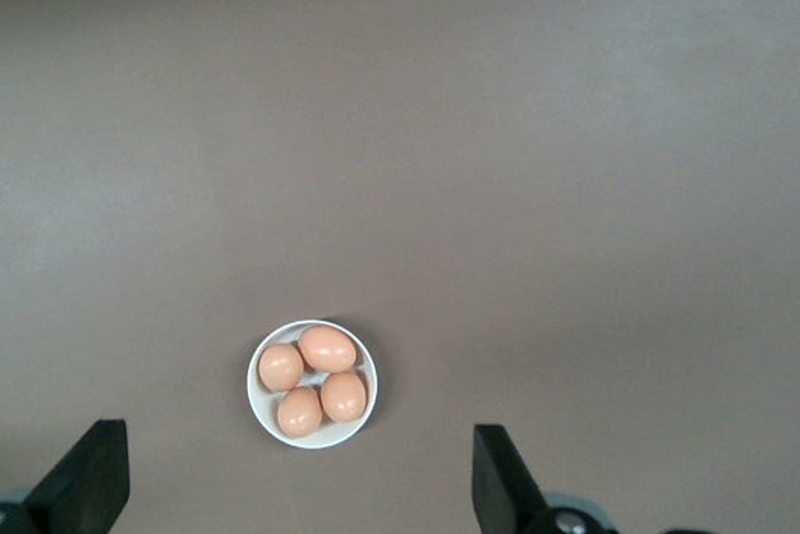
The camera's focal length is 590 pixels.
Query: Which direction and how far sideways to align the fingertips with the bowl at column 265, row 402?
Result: 0.060 meters left.
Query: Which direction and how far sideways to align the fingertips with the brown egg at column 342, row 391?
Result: 0.013 meters right.
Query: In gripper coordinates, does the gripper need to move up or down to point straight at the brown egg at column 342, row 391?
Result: Down.
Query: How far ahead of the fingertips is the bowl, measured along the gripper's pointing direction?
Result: 0.376 meters.
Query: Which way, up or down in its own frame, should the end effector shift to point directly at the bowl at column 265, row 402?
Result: Down.
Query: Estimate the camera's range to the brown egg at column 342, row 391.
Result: 0.540 meters.
